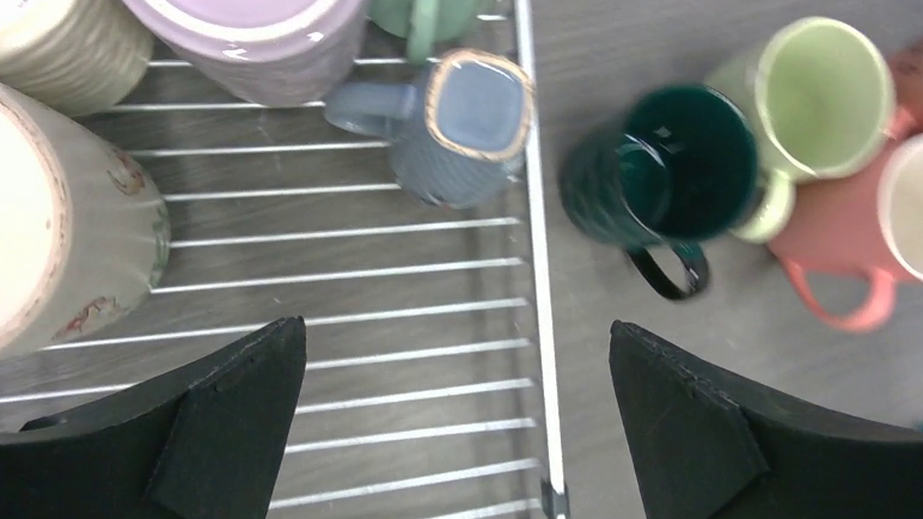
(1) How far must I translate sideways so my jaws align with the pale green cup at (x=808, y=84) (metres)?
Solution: Something like 0.223 m to the right.
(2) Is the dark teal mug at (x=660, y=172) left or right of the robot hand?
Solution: The answer is right.
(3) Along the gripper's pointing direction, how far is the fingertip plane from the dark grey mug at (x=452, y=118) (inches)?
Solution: About 3.7 in along the axis.
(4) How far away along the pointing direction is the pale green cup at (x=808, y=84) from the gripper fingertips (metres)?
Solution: Roughly 0.220 m.
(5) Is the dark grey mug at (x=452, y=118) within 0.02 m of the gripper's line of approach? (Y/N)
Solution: Y
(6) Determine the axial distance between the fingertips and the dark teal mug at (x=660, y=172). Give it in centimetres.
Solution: 19.7 cm along the approach axis.
